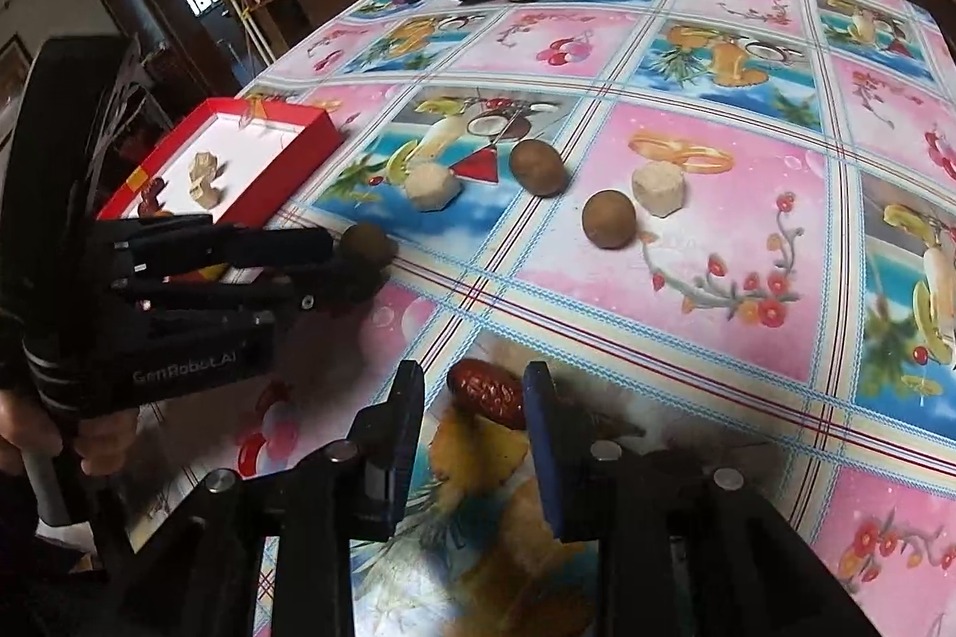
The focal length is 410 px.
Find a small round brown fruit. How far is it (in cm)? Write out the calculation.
Position in the image: (363, 243)
Endpoints: (342, 235), (396, 253)
Apparent size = √((396 - 342)² + (253 - 235)²) = 57 px
Physical size ≈ 2.6 cm
Depth = focal length × physical size / apparent size = 410 × 2.6 / 57 = 18.7 cm
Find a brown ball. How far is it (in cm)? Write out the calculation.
Position in the image: (610, 225)
Endpoints: (609, 190), (609, 249)
Apparent size = 249 - 190 = 59 px
Physical size ≈ 2.2 cm
Depth = focal length × physical size / apparent size = 410 × 2.2 / 59 = 15.3 cm
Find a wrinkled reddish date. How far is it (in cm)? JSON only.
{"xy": [479, 385], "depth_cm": 12.9}
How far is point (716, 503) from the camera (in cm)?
5.7
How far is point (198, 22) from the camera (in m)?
2.48
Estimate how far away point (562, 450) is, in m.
0.08
